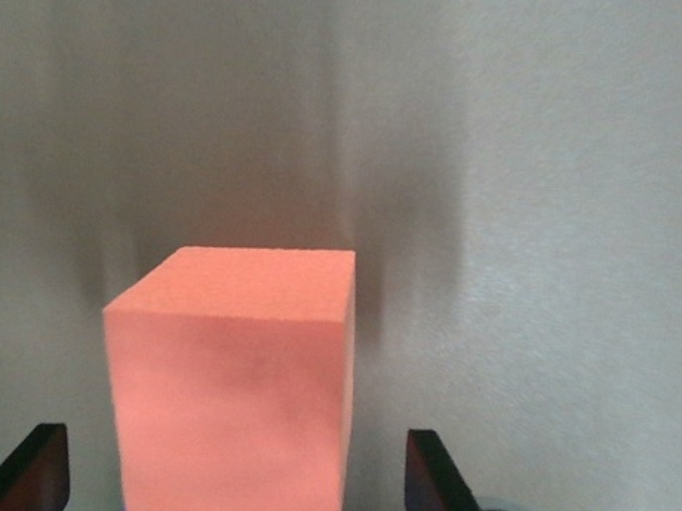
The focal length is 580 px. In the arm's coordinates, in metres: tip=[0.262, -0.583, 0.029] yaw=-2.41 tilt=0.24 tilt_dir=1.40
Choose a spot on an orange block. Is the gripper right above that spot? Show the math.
Orange block: pixel (232, 342)
Going straight down, the gripper lands at: (238, 458)
Gap right in the picture: about 0.006 m
Gap up in the picture: about 0.047 m
Picture right, in the arm's axes = (cos(yaw), sin(yaw)) = (cos(-2.41), sin(-2.41)) = (-0.744, -0.668)
Picture up, in the arm's axes = (-sin(yaw), cos(yaw)) = (0.668, -0.744)
Move = gap right * picture right + gap up * picture up = 0.006 * (-0.744, -0.668) + 0.047 * (0.668, -0.744) = (0.027, -0.039) m
Target = tip + move = (0.262, -0.583) + (0.027, -0.039) = (0.289, -0.622) m
Length of the move = sqrt(0.027^2 + (-0.039)^2) = 0.047 m
Lined up (within 0.02 m)? 0.047 >= 0.02, so no
